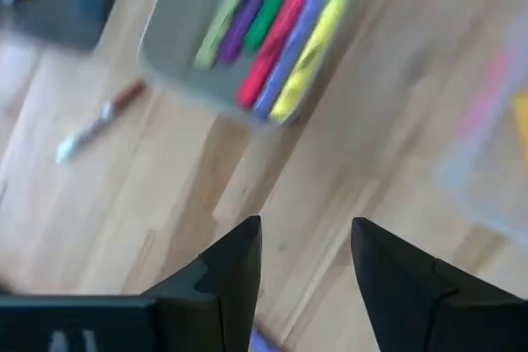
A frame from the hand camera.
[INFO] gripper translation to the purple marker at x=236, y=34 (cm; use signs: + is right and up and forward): [-5.6, +8.3, +23.4]
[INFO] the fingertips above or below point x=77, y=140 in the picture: below
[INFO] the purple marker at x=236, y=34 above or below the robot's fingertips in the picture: above
